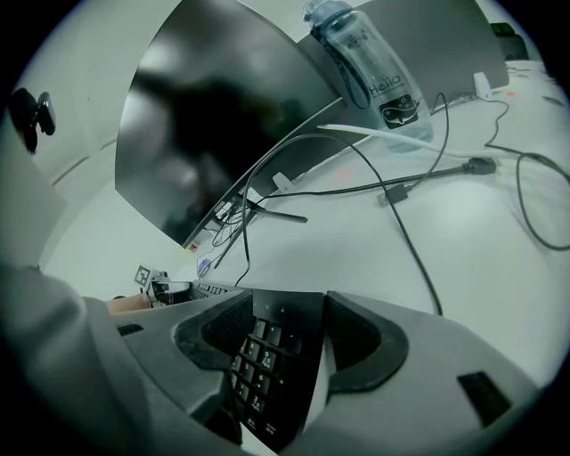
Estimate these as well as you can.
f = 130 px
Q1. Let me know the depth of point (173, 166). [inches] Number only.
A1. 9.0

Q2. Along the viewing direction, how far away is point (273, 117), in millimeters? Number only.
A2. 174

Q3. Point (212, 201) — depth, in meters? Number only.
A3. 0.287

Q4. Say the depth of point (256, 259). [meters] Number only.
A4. 0.244

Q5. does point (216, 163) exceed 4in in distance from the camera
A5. Yes

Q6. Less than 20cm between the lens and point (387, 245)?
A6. Yes

